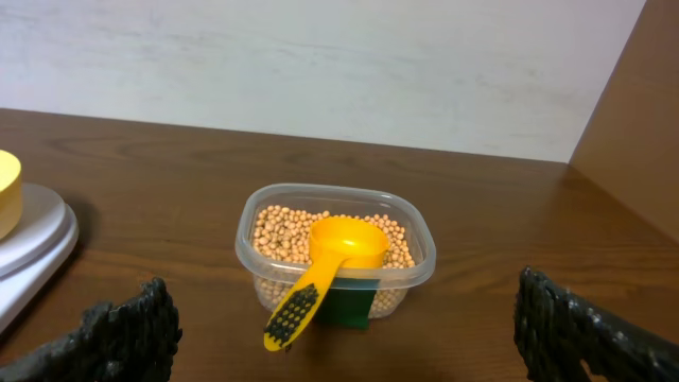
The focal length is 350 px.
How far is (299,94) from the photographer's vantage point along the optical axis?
1.877 ft

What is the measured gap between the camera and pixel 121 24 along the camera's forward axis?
500mm

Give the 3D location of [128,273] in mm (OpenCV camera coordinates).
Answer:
(-186, 76, 307)

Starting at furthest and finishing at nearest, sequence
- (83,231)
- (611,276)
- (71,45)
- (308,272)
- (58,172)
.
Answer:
(71,45), (58,172), (611,276), (83,231), (308,272)

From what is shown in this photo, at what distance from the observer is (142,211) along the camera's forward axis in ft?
1.253

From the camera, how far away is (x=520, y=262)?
394 mm

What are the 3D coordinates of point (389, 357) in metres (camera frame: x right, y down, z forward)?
(0.043, 0.133, 0.271)

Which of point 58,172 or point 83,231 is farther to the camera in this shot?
point 58,172

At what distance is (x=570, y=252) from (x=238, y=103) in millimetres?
527

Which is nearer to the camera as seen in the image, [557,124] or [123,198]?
[123,198]

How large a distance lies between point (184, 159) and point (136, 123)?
0.526 ft

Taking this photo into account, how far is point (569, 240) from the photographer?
1.474 ft

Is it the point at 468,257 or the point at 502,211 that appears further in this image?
the point at 502,211

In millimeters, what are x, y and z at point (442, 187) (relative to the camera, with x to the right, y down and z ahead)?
(163, -3, 526)

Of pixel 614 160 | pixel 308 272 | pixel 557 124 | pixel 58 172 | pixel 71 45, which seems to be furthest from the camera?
pixel 557 124

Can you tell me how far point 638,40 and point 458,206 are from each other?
42.0 centimetres

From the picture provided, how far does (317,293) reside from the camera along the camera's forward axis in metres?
0.211

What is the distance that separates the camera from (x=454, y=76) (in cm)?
57.6

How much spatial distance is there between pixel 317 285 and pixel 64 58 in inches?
22.21

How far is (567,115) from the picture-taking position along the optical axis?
0.627 metres

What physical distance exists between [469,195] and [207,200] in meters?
0.369

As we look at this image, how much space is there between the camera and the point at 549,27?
548mm

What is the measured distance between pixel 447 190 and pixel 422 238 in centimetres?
25.3
